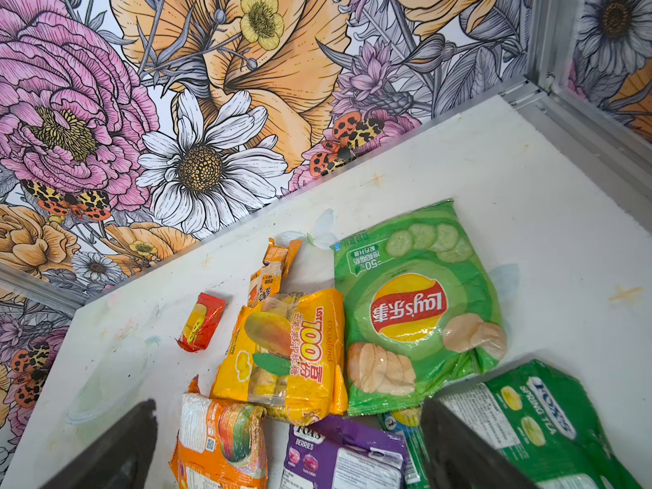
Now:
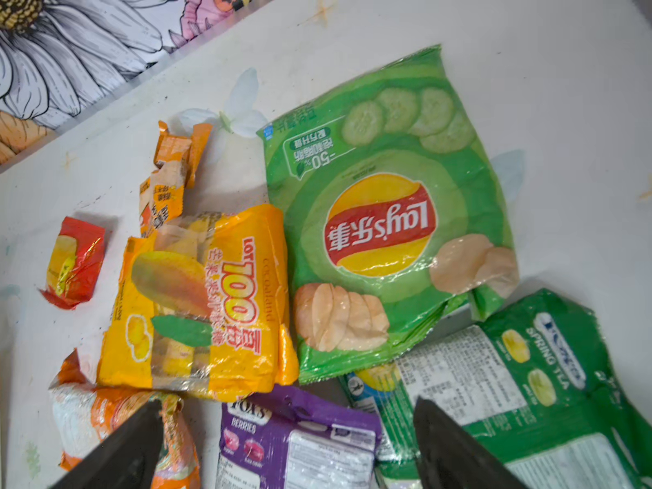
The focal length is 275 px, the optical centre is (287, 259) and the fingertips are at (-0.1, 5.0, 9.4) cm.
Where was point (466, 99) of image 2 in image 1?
[473, 231]
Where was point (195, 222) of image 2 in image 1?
[286, 297]
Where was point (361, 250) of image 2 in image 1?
[396, 323]
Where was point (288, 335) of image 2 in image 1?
[341, 374]
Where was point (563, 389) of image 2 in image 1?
[551, 434]
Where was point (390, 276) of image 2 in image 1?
[416, 342]
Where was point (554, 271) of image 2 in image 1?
[549, 350]
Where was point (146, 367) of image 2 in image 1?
[245, 386]
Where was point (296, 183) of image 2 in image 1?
[354, 278]
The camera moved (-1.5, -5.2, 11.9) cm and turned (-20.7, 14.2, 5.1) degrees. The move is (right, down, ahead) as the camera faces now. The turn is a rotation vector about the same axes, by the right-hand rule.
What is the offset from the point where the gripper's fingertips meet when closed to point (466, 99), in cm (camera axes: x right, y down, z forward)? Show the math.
Match in image 1: (473, 231)
Lens distortion: small
Corrected for the turn = (473, 231) rotated by (20.7, -14.2, -5.1) degrees = (393, 118)
Shift in x = 393 - 466 = -73 px
Pixels from centre = 393 - 287 = 106 px
Depth = (focal length * move right - pixels from centre * move ahead) / shift = (275 * (-1.5) - 106 * 11.9) / (-73) = (-412.5 - 1261.4) / (-73) = -1673.9 / (-73) = 22.9 cm
Right of the camera ≈ 15.0 cm
Down from the camera ≈ -12.5 cm
Offset = (right, down, depth) - fingertips = (15.0, -12.5, 22.9) - (-0.1, 5.0, 9.4) = (15.1, -17.5, 13.5) cm
Would the fingertips close on that exact spot? no
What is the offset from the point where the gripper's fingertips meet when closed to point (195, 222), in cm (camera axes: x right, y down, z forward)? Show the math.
Match in image 1: (286, 297)
Lens distortion: small, but non-square pixels can throw off triangulation
Estimated depth ≈ 23.7 cm
Right of the camera ≈ -7.9 cm
Down from the camera ≈ -3.0 cm
Offset = (right, down, depth) - fingertips = (-7.9, -3.0, 23.7) - (-0.1, 5.0, 9.4) = (-7.8, -8.0, 14.3) cm
Would the fingertips close on that exact spot? no
